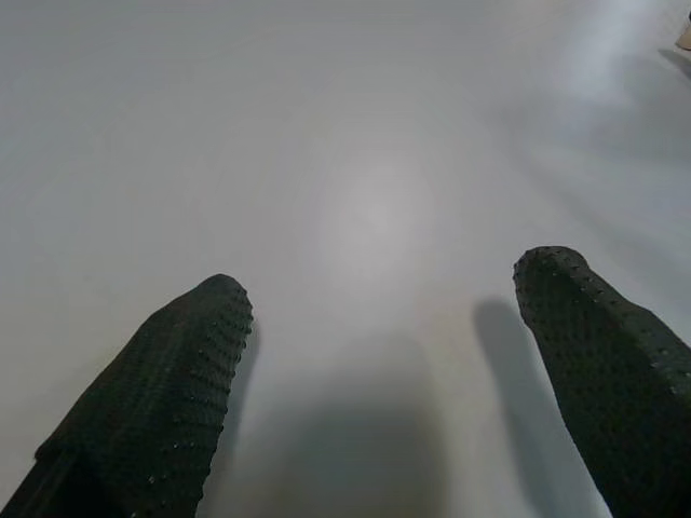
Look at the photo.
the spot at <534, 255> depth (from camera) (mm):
97
